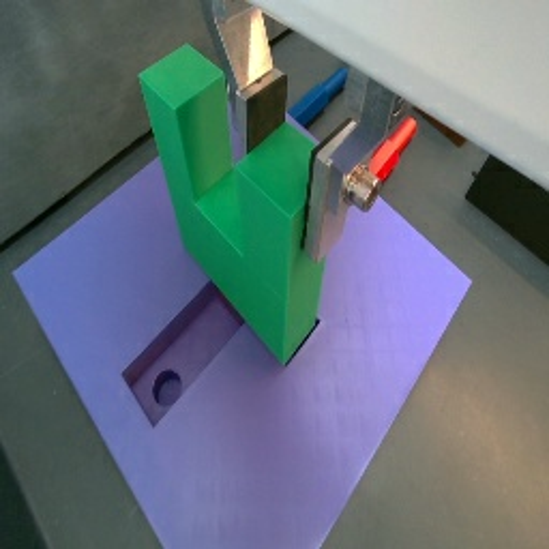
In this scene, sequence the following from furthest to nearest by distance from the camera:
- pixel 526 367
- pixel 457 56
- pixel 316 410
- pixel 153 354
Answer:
pixel 526 367 > pixel 153 354 > pixel 316 410 > pixel 457 56

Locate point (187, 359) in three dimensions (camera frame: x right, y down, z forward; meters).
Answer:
(-0.055, 0.043, 0.231)

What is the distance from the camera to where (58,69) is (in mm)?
303

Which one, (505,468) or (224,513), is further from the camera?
(505,468)

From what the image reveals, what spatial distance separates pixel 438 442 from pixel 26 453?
29.7 centimetres

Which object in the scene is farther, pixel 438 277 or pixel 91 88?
pixel 91 88

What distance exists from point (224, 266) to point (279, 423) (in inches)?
2.99

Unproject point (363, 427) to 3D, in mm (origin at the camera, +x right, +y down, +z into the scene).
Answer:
(56, 67, 198)

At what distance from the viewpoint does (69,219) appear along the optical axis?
0.31 meters

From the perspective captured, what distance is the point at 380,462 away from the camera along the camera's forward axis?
0.24 m

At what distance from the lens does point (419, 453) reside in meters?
0.24

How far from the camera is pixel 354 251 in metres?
0.25

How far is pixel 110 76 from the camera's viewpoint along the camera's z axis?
0.33m

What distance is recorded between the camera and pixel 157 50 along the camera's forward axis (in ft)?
1.15

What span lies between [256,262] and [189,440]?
0.09 metres

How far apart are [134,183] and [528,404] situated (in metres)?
0.34

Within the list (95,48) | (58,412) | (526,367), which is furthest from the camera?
(95,48)

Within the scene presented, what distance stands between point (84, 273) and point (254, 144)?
0.15m

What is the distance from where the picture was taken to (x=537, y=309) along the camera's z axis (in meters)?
0.29

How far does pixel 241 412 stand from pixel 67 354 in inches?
4.40

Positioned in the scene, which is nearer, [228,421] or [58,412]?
[228,421]

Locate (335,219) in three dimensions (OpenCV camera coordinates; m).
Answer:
(0.026, -0.016, 0.128)

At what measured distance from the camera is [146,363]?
0.727 ft
